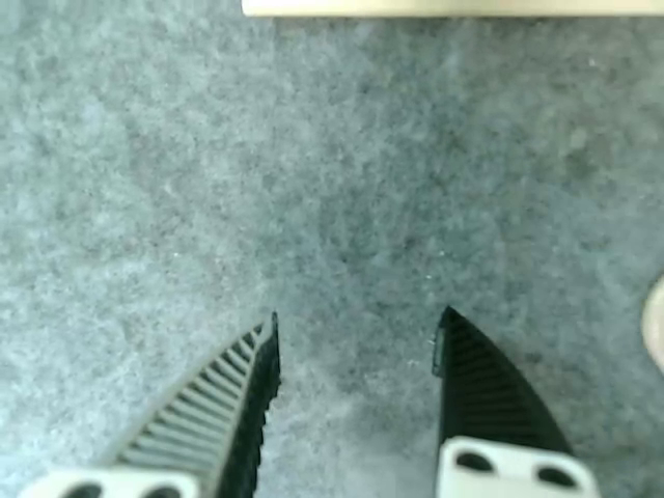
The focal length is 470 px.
A string stretched from the point at (387, 291) to the point at (103, 200) would measure 8.3 cm.
The point at (242, 34) has a depth from the camera of 12.4 cm.
The range from the camera to the point at (174, 419) is 8.9 cm.
The depth of the point at (387, 291) is 13.2 cm.
The depth of the point at (414, 292) is 13.2 cm.
The camera sees the point at (103, 200) at a depth of 13.0 cm.
The estimated distance from the point at (448, 365) to the point at (414, 292) is 3.1 cm.
In this photo, of the point at (93, 265) and the point at (448, 365), the one closer to the camera is the point at (448, 365).
